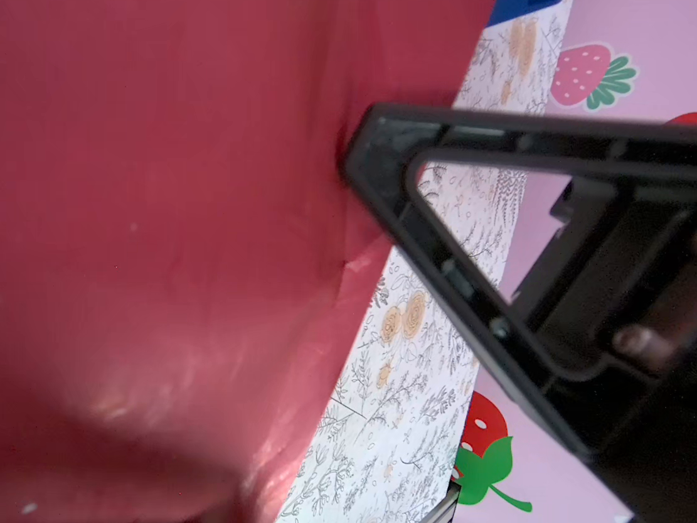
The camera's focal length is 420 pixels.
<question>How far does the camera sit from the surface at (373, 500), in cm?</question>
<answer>Around 37.3 centimetres.</answer>
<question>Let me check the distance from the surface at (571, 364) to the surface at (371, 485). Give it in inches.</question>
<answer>Straight line: 12.1 inches.</answer>
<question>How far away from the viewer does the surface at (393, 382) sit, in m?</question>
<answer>Looks like 0.358 metres.</answer>
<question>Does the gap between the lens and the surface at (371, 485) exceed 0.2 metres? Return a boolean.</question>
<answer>true</answer>
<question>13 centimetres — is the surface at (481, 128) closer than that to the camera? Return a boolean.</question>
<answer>true</answer>
